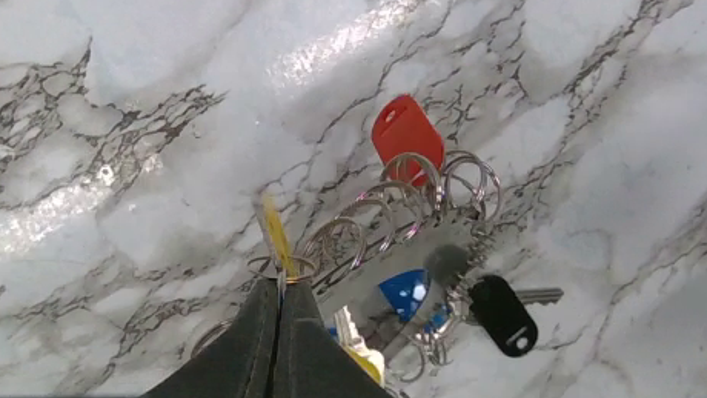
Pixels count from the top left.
Of the black key near (498, 311) and the yellow tag near (269, 222), how many sit further left in the photo than the yellow tag near (269, 222): none or one?
Answer: none
In the camera's view, which way would the yellow tag near (269, 222) need to slide to line up with the red tag near (403, 129): left or right?
Answer: right
